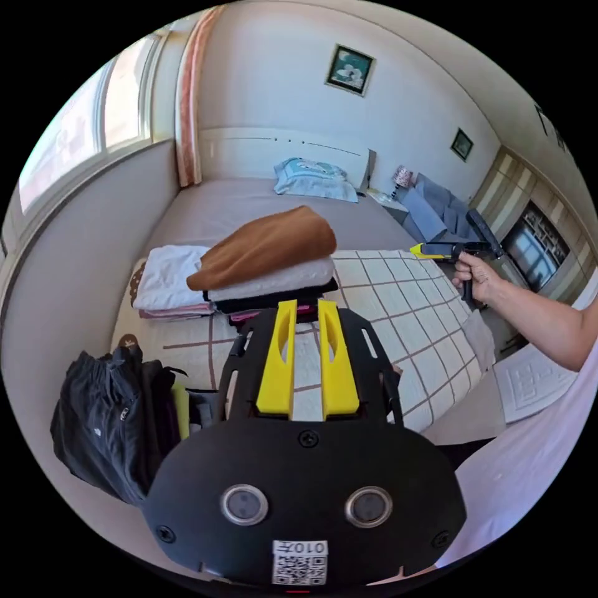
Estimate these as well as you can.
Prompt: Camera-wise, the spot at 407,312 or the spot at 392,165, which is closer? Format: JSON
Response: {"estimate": "spot at 407,312"}

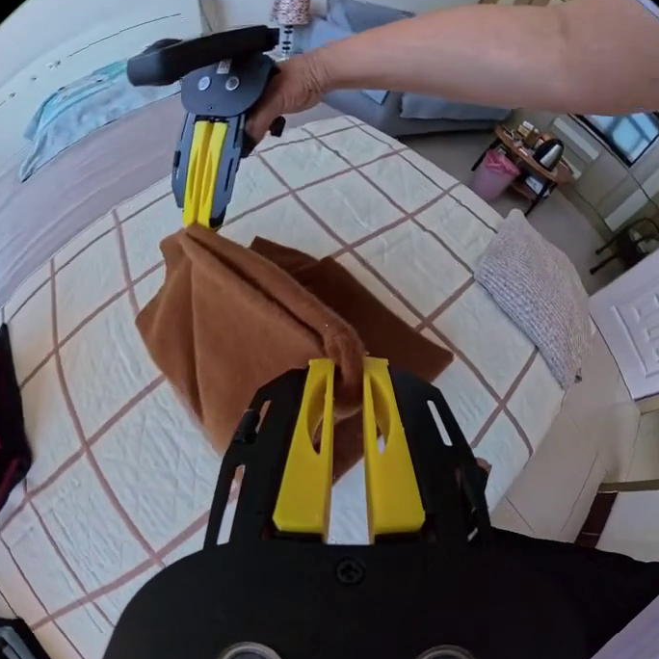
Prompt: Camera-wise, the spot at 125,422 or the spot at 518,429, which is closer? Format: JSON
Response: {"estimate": "spot at 125,422"}

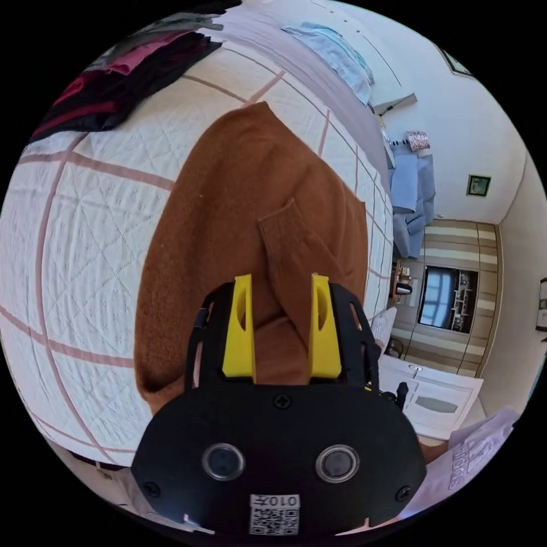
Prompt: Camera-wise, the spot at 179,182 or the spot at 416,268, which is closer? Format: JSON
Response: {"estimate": "spot at 179,182"}

